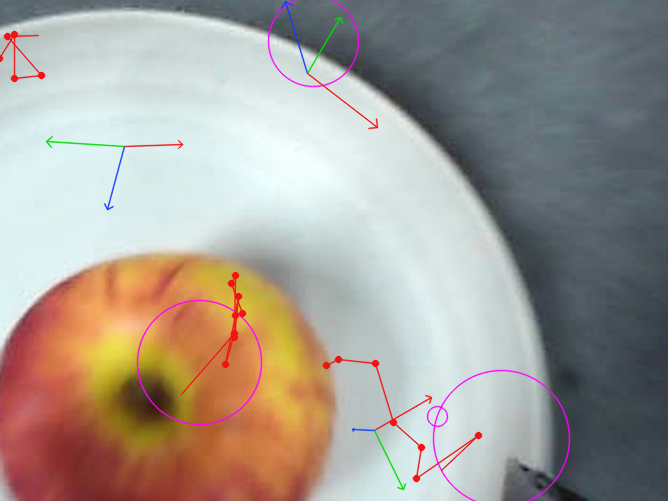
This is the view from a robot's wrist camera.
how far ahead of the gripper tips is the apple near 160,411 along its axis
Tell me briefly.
21 mm along the approach axis.
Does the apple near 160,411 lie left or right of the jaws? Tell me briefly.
Left, no doubt.
